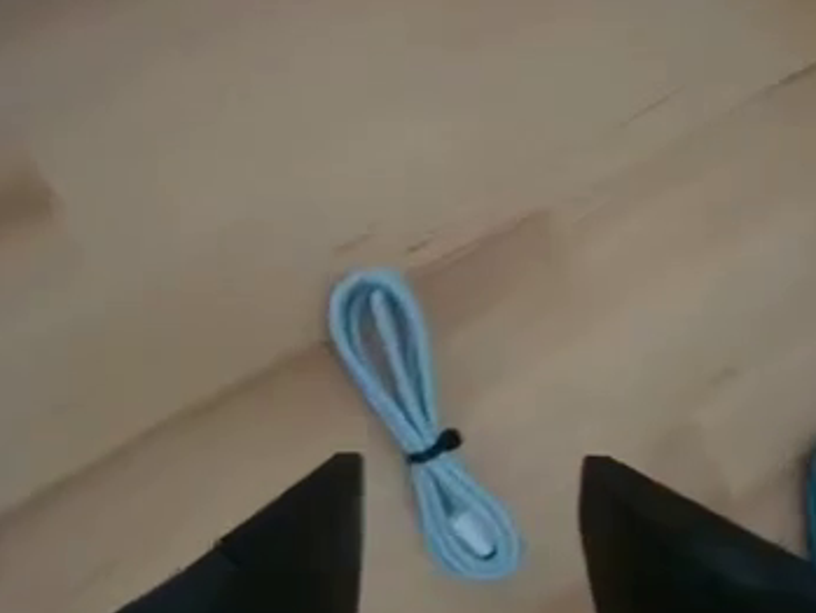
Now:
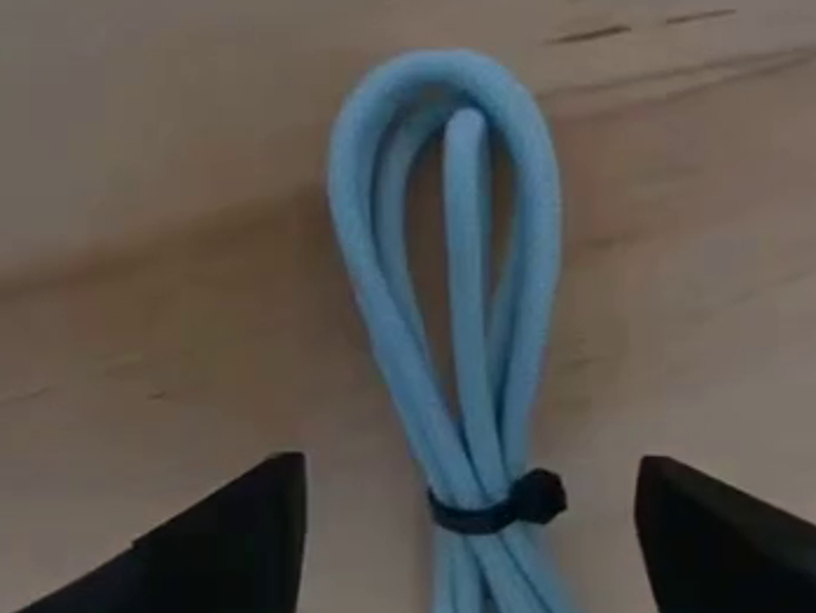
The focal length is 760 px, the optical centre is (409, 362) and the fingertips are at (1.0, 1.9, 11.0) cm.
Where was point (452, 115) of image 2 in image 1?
[372, 292]
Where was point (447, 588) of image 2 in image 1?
[423, 492]
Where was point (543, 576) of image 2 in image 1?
[466, 476]
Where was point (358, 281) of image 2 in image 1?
[351, 368]
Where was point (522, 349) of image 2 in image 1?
[425, 380]
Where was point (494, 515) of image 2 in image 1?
[433, 451]
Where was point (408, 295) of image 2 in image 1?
[373, 369]
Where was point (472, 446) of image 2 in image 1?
[417, 425]
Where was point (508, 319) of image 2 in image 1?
[416, 371]
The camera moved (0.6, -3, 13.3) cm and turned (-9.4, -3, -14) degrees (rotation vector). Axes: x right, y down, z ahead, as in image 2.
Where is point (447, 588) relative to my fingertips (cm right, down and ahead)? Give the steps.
Match in image 1: (423, 492)
Lens distortion: small
With the camera's turn undone = (423, 492) rotated by (9.4, 3, 14) degrees = (446, 372)
Disparity in y = 372 - 588 = -216 px
Pixels from centre = 372 - 362 = 10 px
Depth = (focal length · move down - pixels from centre · move ahead) / disparity = (760 · (-3) - 10 · 13.3) / (-216) = (-2280 - 133) / (-216) = -2413 / (-216) = 11.2 cm
Right of the camera = (x - centre x) · depth / focal length = (447 - 409) · 11.2 / 760 = 0.6 cm
Down from the camera = (y - centre y) · depth / focal length = (588 - 362) · 11.2 / 760 = 3.3 cm
From the fingertips = (right, down, depth) - fingertips = (0.6, 3.3, 11.2) - (1.0, 1.9, 11.0) = (-0.4, 1.4, 0.2) cm
Would the fingertips close on that exact spot? maybe
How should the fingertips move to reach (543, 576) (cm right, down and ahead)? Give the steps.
Match in image 1: (466, 476)
Lens distortion: small
With the camera's turn undone = (466, 476) rotated by (9.4, 3, 14) degrees = (491, 367)
Disparity in y = 367 - 576 = -209 px
Pixels from centre = 367 - 362 = 5 px
Depth = (focal length · move down - pixels from centre · move ahead) / disparity = (760 · (-3) - 5 · 13.3) / (-209) = (-2280 - 66.5) / (-209) = -2346.5 / (-209) = 11.2 cm
Right of the camera = (x - centre x) · depth / focal length = (543 - 409) · 11.2 / 760 = 2.0 cm
Down from the camera = (y - centre y) · depth / focal length = (576 - 362) · 11.2 / 760 = 3.2 cm
From the fingertips = (right, down, depth) - fingertips = (2.0, 3.2, 11.2) - (1.0, 1.9, 11.0) = (1.0, 1.3, 0.2) cm
Would the fingertips close on that exact spot? maybe
